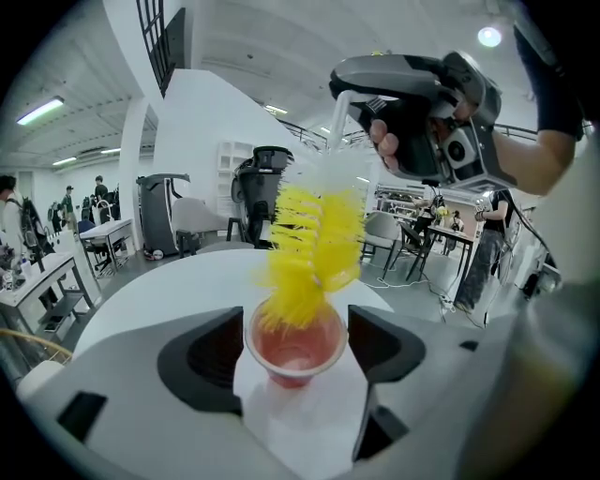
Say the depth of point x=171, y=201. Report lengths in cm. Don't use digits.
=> one hundred thirty-eight centimetres
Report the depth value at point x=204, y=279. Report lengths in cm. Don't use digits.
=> twenty-six centimetres
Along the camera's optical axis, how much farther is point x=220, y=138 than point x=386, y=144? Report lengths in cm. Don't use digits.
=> two hundred twenty-three centimetres
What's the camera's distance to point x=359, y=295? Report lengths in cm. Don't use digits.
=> twenty-five centimetres
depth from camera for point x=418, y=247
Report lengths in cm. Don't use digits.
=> one hundred fifty-six centimetres
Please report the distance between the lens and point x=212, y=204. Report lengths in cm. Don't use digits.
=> two hundred sixty-three centimetres
